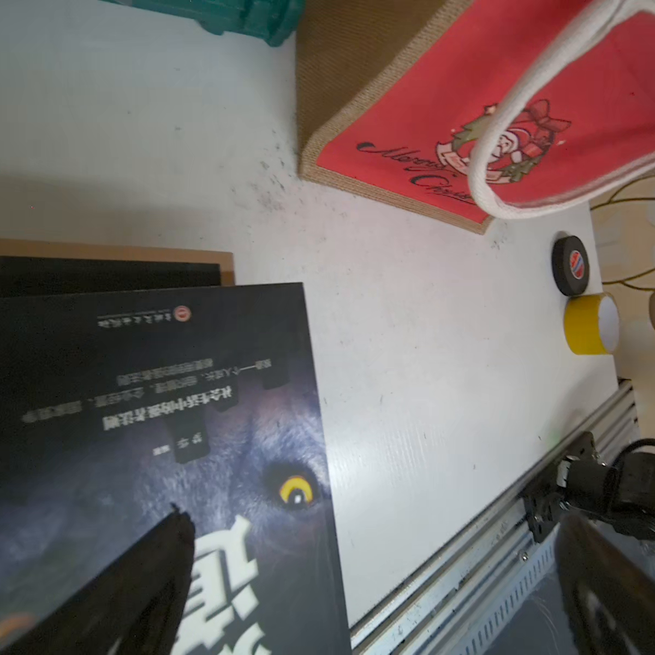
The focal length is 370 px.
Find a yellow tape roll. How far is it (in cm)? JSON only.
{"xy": [593, 319], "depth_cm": 53.7}
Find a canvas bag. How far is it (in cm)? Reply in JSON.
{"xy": [494, 60], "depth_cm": 20.7}
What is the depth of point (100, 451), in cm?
13.3
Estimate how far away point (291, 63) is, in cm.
31.4
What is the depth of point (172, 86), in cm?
25.6
